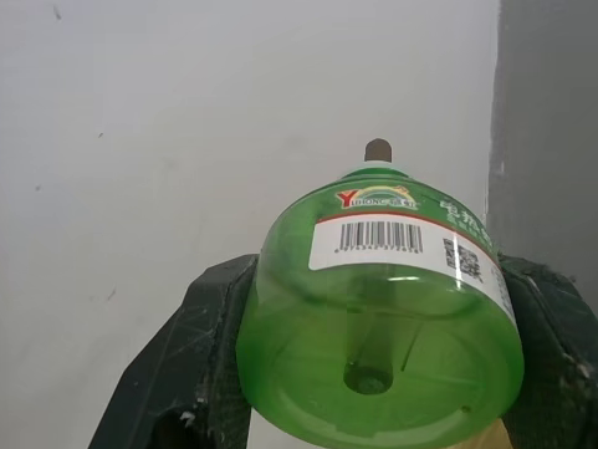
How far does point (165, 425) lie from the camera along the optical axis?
6.0 cm

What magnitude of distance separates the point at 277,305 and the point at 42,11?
157 millimetres

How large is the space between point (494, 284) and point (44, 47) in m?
0.170

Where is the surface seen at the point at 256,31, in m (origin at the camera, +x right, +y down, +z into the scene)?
(-0.023, -0.103, 0.263)

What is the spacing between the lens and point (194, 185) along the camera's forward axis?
234mm

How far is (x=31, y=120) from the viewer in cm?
17.1

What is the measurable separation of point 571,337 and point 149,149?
0.606ft

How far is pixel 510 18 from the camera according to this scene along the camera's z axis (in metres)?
0.578

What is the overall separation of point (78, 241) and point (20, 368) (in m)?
0.048

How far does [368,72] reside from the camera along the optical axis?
14.57 inches

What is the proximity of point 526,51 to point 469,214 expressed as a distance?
1.936ft

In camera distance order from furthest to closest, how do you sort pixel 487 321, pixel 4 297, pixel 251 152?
pixel 251 152 → pixel 4 297 → pixel 487 321

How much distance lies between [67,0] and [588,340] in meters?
0.192

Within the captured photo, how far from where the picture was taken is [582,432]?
5.9cm

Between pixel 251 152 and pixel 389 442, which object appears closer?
pixel 389 442

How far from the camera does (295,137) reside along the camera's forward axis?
297 mm

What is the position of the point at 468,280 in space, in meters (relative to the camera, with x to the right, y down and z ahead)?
(0.023, 0.008, 0.066)

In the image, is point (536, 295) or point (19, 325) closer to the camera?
point (536, 295)

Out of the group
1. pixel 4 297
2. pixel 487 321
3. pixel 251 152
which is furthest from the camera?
pixel 251 152

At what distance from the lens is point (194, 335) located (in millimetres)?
71

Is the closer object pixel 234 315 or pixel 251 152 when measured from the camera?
pixel 234 315

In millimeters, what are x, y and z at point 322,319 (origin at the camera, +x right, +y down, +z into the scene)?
(3, 13, 67)

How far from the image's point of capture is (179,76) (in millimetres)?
223
